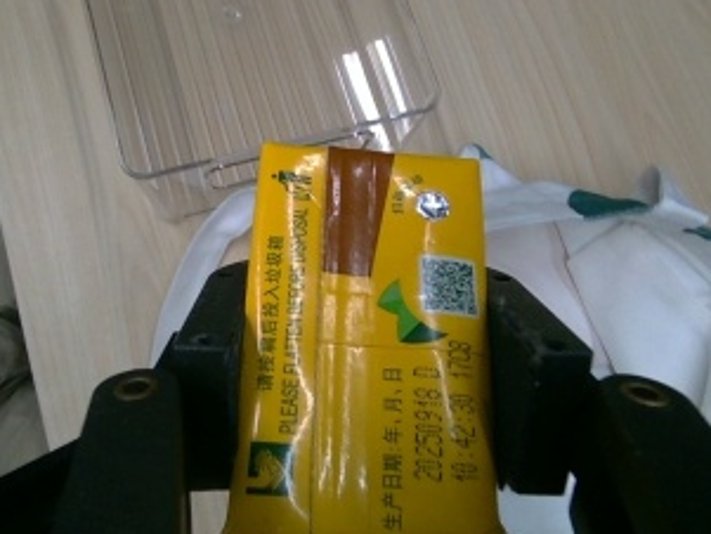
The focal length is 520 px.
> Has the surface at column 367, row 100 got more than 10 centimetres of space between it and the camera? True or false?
true
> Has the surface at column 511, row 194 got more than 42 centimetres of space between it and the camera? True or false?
false
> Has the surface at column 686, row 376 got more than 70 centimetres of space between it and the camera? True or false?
false
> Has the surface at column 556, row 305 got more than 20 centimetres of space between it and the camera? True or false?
true
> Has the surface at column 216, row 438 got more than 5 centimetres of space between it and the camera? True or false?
true
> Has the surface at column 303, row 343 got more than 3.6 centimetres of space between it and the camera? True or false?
true
